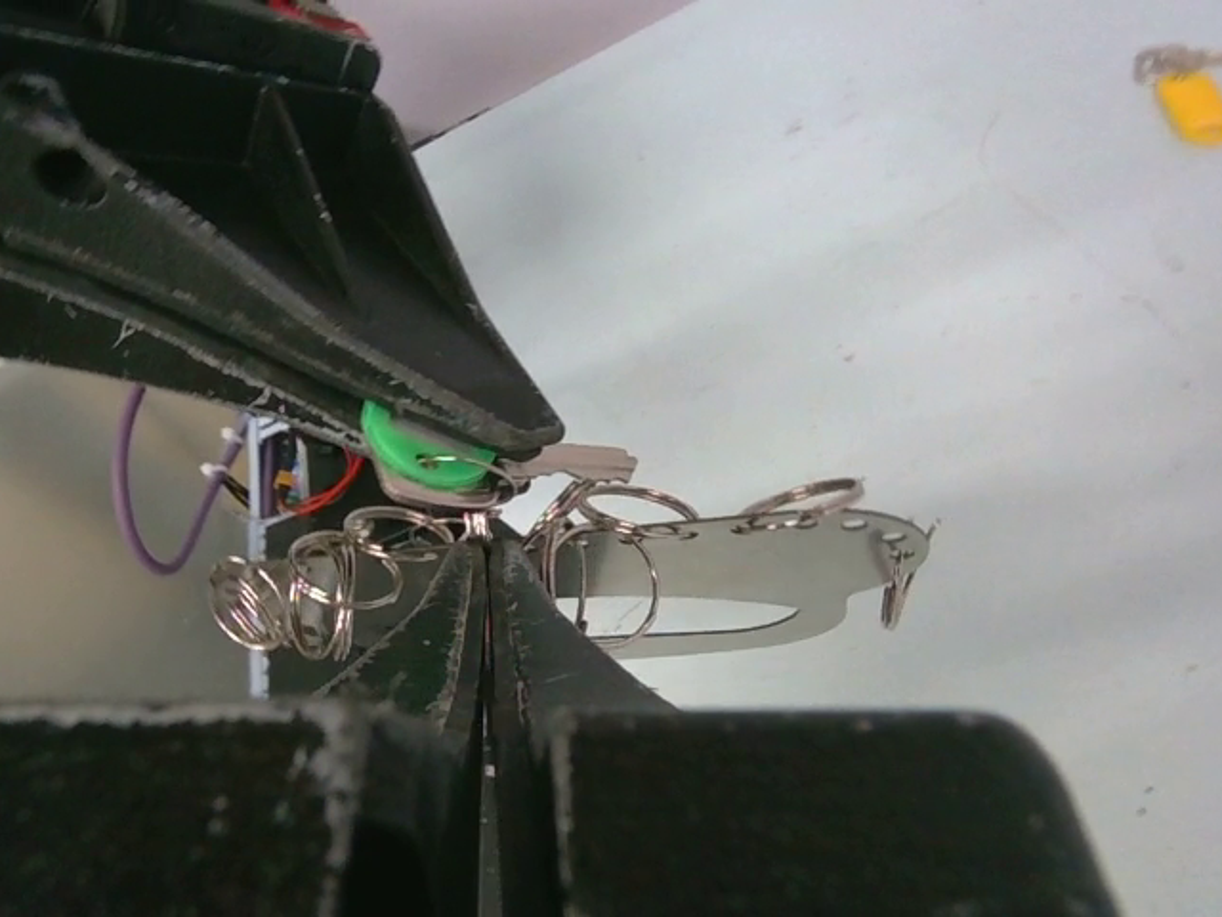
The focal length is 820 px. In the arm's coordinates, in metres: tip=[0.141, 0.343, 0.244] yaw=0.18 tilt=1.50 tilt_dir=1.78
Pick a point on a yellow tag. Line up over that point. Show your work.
Yellow tag: at (1192, 100)
Going straight down, the gripper lands at: (490, 555)
Offset right in the image ≈ 0.265 m
Offset up in the image ≈ 0.287 m
Image right, in the arm's axes = (cos(yaw), sin(yaw)) = (cos(0.18), sin(0.18)) = (0.984, 0.179)
Image up, in the arm's axes = (-sin(yaw), cos(yaw)) = (-0.179, 0.984)
Move = offset right × image right + offset up × image up = 0.265 × (0.984, 0.179) + 0.287 × (-0.179, 0.984) = (0.209, 0.330) m
Goal = tip + move = (0.141, 0.343) + (0.209, 0.330) = (0.350, 0.673) m
Distance to move = √(0.209² + 0.330²) = 0.391 m
Lined up before moving (within 0.02 m)? 0.391 ≥ 0.02, so no
